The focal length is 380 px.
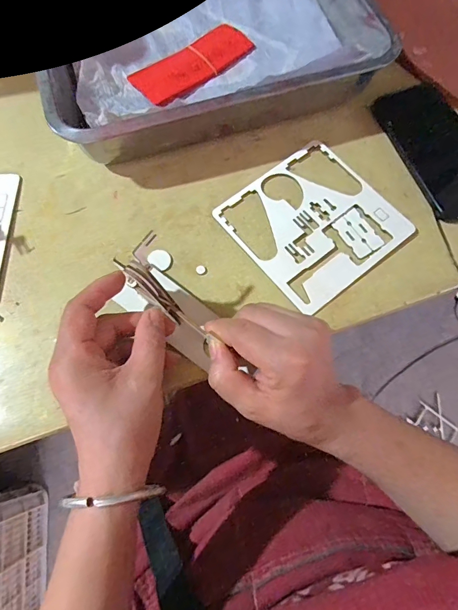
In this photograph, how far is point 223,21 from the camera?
0.47 meters

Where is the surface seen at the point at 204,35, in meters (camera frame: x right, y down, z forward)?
(-0.028, -0.317, 0.448)

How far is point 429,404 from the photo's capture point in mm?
1037

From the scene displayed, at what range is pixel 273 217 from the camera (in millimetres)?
376

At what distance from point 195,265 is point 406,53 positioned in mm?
362

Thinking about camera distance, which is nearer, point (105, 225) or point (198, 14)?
point (105, 225)

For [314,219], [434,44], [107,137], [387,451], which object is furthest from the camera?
[434,44]

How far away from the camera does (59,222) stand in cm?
37.6

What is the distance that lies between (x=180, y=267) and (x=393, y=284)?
200mm

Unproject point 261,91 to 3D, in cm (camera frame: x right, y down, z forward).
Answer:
(3.0, -19.5, 34.7)

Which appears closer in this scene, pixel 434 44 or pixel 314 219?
pixel 314 219

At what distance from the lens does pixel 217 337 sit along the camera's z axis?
284mm

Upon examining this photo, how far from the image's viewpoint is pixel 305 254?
1.189ft

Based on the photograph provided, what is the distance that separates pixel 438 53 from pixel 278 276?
33.7 centimetres

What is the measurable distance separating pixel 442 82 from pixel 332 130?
0.14 m

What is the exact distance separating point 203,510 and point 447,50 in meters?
0.60

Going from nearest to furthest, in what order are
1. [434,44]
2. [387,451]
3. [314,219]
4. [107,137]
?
[387,451]
[107,137]
[314,219]
[434,44]

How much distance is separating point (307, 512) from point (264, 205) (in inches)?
11.97

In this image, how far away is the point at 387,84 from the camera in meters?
0.43

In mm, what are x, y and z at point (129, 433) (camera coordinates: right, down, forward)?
(-63, 82, 242)

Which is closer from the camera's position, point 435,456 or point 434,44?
point 435,456

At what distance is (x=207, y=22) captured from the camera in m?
0.47

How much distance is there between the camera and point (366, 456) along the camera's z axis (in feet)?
0.92
